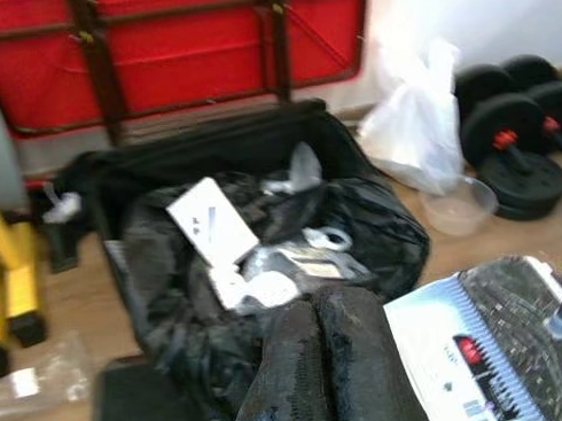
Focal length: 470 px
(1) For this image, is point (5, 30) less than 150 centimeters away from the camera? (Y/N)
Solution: Y.
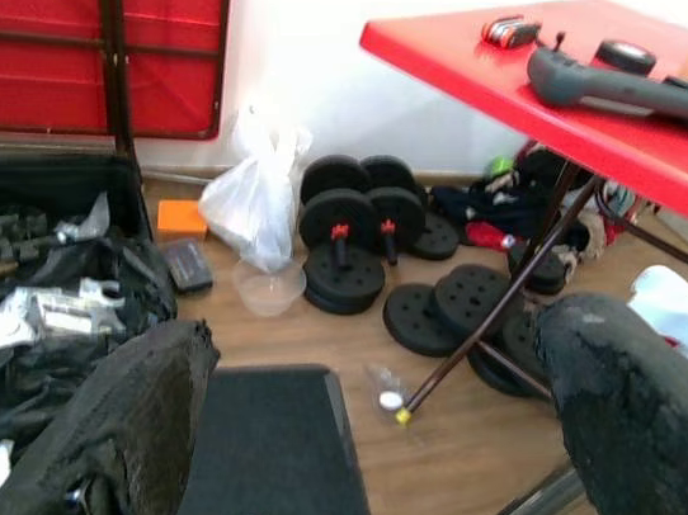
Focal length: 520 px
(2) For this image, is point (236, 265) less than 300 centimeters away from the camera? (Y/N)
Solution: Y.
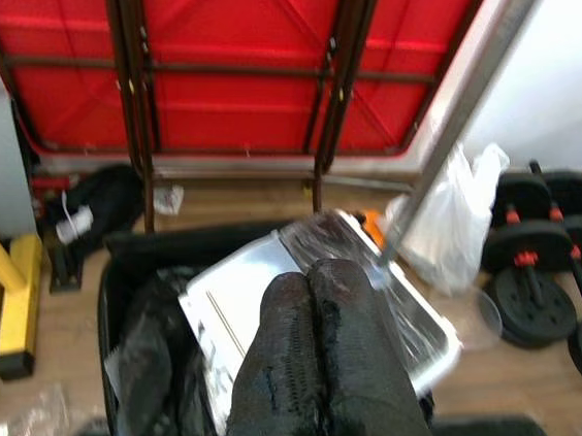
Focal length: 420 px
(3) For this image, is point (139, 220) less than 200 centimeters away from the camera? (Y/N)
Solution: Y.
